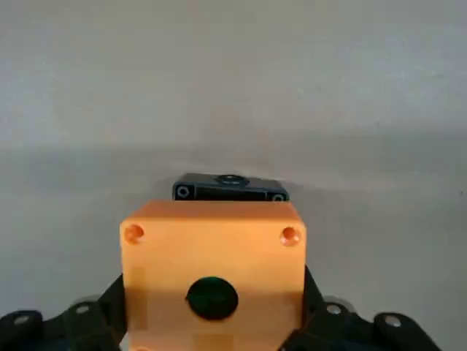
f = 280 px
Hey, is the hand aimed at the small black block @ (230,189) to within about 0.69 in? No
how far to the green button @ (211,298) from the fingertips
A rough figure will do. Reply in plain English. Measured from the fingertips, the green button @ (211,298) is 4 cm away.
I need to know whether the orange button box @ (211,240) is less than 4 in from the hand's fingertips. Yes
